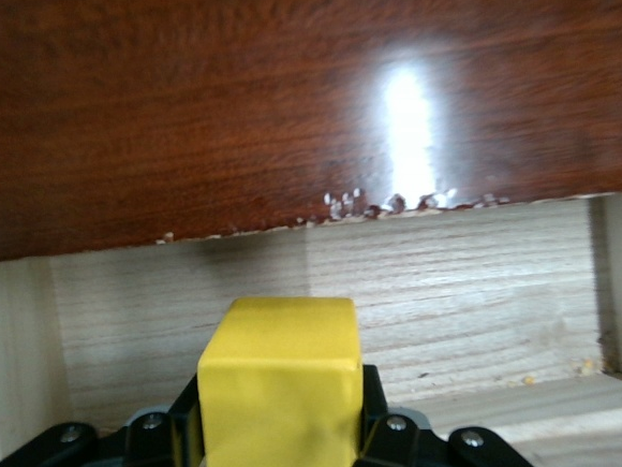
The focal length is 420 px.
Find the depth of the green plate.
No green plate in view.
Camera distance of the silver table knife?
No silver table knife in this image.
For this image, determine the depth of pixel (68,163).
13.8 centimeters.
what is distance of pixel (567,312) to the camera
22.2 centimeters.
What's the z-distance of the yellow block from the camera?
11.9 centimeters.
